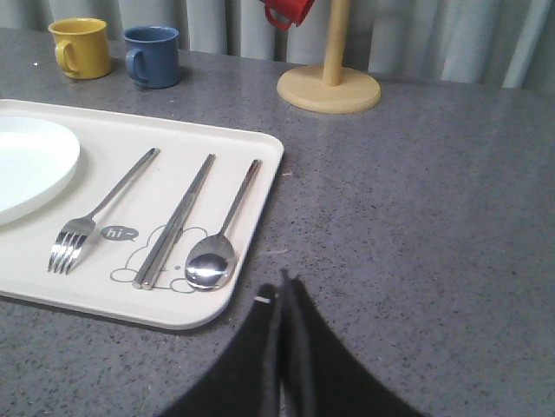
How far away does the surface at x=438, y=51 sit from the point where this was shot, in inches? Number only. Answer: 26.1
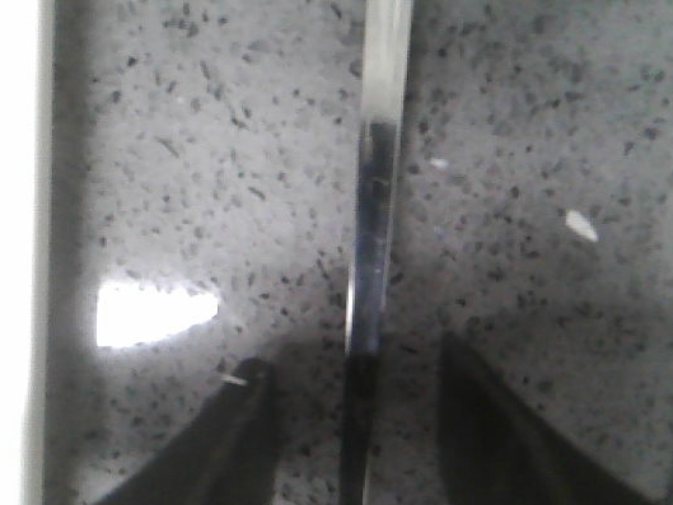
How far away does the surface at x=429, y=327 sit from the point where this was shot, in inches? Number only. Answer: 4.9
